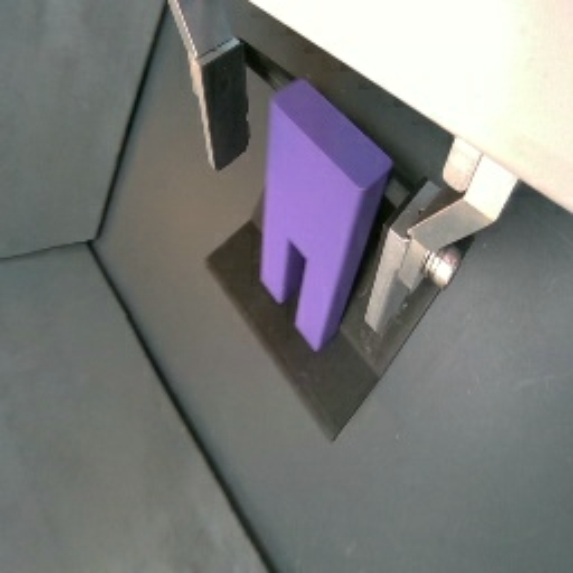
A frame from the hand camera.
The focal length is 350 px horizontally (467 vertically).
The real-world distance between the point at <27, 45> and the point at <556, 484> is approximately 43 cm.
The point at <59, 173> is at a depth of 33 cm.
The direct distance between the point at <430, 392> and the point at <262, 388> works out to 12 cm.
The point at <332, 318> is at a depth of 19 cm.
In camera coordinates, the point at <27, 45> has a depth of 29 cm.
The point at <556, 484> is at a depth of 17 cm.
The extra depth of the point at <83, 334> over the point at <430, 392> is 14 cm.
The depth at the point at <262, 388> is 26 cm.
